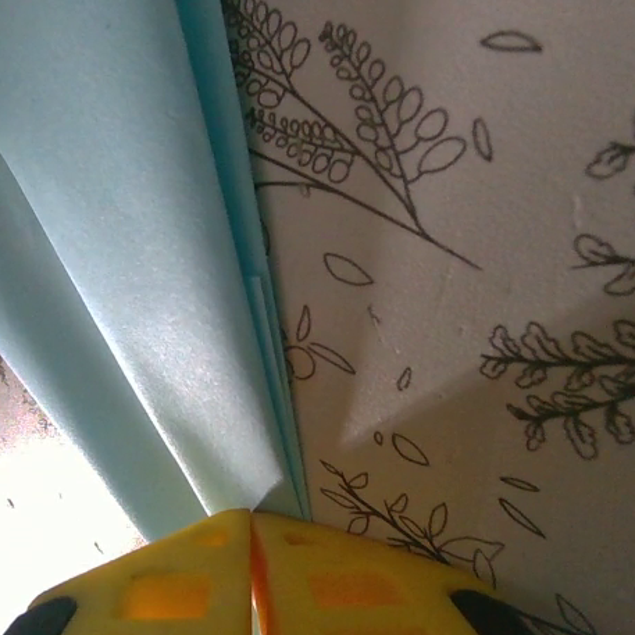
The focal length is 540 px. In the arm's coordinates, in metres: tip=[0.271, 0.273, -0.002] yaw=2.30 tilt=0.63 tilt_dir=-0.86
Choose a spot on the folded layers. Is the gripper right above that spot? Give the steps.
Folded layers: at (131, 245)
Going straight down, the gripper lands at: (265, 534)
Error right in the picture ≈ -0.018 m
Error up in the picture ≈ 0.051 m
Picture right, in the arm's axes = (cos(yaw), sin(yaw)) = (cos(2.30), sin(2.30)) = (-0.666, 0.746)
Picture up, in the arm's axes = (-sin(yaw), cos(yaw)) = (-0.746, -0.666)
Move = error right * picture right + error up * picture up = -0.018 * (-0.666, 0.746) + 0.051 * (-0.746, -0.666) = (-0.026, -0.047) m
Goal = tip + move = (0.271, 0.273) + (-0.026, -0.047) = (0.245, 0.226) m
Length of the move = sqrt((-0.026)^2 + (-0.047)^2) = 0.054 m
Lined up (within 0.02 m)? 0.054 >= 0.02, so no
